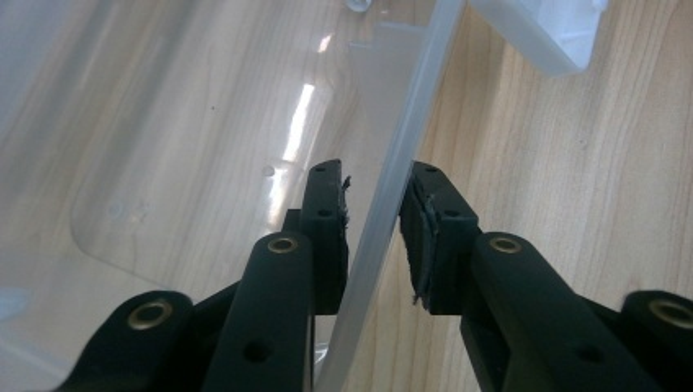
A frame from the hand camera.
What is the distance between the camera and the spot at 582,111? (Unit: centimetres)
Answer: That's 16.3cm.
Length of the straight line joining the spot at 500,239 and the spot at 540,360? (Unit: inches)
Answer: 1.2in or so.
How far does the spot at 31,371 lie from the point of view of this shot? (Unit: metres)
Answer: The camera is 0.181m from the spot at 31,371.
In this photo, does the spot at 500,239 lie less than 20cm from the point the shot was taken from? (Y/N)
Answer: Y
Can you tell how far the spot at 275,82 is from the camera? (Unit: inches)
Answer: Roughly 7.6in from the viewpoint.
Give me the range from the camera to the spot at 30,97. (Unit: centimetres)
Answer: Roughly 22.0cm from the viewpoint.
